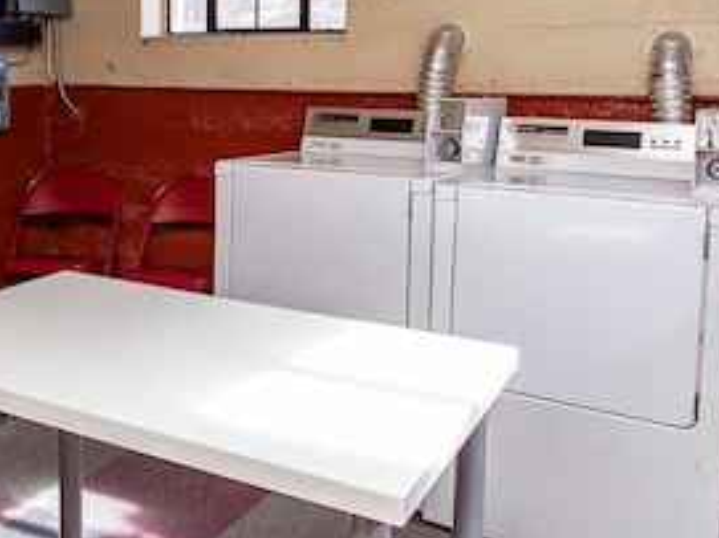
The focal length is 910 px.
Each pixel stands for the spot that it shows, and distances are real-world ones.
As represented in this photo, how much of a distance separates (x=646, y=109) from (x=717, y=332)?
1.04 metres

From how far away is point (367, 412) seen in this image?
151cm

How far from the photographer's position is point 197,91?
4.07 meters

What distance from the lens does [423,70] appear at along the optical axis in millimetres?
3462

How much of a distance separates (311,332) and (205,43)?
8.13 ft

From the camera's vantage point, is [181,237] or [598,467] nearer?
[598,467]

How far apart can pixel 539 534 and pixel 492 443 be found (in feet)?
0.93

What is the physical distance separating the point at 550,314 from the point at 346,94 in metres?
1.52

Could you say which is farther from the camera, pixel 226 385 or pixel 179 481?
pixel 179 481

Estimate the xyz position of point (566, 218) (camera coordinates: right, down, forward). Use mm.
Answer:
(551, -145, 2591)

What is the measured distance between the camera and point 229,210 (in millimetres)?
3094

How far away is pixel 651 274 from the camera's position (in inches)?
99.6

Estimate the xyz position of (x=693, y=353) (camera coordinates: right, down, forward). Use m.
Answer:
(0.84, 0.21, 2.53)

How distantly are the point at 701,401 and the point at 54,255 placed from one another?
3.07 m

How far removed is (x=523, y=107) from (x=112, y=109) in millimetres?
1978

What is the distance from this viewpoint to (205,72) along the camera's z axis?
4.04 m

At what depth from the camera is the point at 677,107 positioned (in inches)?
122

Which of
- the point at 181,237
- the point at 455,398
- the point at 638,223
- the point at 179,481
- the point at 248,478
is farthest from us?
the point at 181,237

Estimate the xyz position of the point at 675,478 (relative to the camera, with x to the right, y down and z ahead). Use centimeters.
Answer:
(81, 54, 260)

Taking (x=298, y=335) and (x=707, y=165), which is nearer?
(x=298, y=335)

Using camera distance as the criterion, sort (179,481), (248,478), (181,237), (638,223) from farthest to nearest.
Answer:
(181,237), (179,481), (638,223), (248,478)

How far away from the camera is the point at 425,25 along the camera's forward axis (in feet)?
11.7

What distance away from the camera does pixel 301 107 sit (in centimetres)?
387
